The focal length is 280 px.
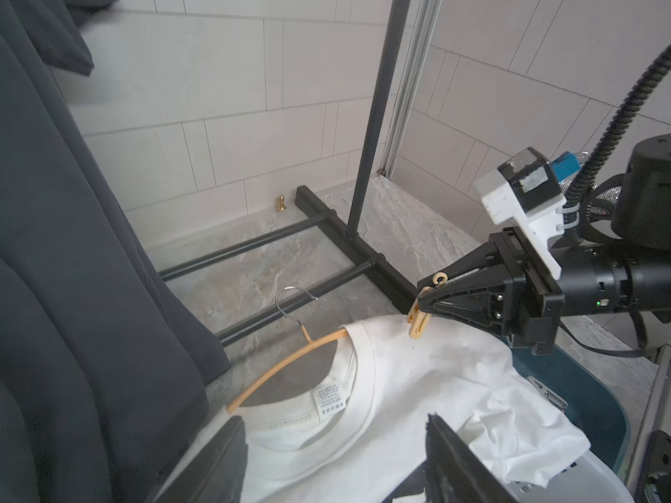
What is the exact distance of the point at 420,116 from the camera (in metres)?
0.746

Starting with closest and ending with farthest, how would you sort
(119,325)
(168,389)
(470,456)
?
(470,456) → (119,325) → (168,389)

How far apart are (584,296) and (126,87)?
579 millimetres

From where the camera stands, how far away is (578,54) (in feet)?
1.632

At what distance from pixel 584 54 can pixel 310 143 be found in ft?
1.694

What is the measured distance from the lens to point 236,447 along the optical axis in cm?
8.0

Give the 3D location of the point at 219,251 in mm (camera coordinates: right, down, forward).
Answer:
(-210, 1, 509)

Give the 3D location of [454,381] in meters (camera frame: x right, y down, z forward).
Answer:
(0.120, 0.123, 0.277)

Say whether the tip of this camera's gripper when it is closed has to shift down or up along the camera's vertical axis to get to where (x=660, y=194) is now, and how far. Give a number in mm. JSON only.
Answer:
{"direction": "up", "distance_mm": 91}

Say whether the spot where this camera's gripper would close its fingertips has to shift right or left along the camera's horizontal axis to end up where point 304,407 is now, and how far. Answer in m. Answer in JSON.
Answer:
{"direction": "left", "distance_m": 0.031}

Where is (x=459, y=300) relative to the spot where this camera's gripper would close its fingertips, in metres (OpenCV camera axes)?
(0.119, -0.009, 0.177)

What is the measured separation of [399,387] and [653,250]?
0.774ft

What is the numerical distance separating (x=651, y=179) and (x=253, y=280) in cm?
48.7

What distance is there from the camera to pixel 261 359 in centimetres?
40.5

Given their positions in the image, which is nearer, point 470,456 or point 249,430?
point 470,456

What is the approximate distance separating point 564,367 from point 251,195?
633 mm

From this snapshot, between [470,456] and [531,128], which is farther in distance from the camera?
[531,128]

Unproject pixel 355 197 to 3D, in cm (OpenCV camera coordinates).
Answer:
(3.6, -8.9, 51.4)

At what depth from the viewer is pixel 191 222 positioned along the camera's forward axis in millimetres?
572

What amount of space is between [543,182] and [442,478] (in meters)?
0.214

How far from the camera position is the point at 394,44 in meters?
0.373

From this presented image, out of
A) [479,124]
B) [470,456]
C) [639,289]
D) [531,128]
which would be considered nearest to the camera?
[470,456]

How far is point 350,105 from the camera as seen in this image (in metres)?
0.666

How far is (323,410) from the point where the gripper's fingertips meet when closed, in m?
0.190

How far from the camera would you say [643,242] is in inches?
8.41

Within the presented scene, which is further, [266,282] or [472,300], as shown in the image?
[266,282]

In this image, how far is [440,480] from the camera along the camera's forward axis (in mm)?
76
